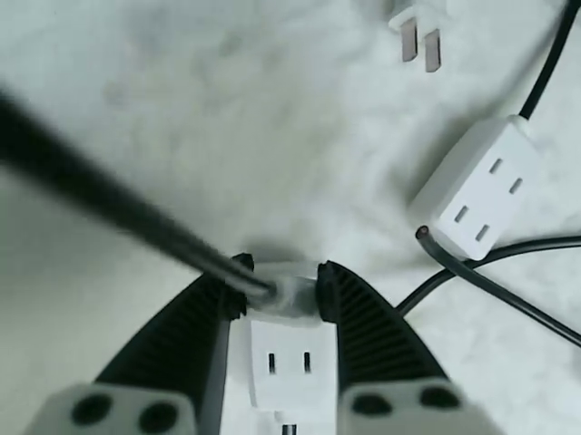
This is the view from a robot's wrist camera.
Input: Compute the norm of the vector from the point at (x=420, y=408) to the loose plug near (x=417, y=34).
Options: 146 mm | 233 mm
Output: 146 mm
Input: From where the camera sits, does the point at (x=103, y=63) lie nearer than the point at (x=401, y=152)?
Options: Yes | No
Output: Yes
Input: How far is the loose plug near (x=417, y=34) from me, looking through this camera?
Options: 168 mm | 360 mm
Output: 168 mm
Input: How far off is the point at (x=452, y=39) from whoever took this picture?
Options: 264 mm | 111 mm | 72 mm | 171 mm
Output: 171 mm
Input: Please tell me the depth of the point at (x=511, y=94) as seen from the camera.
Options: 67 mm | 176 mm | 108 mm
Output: 176 mm
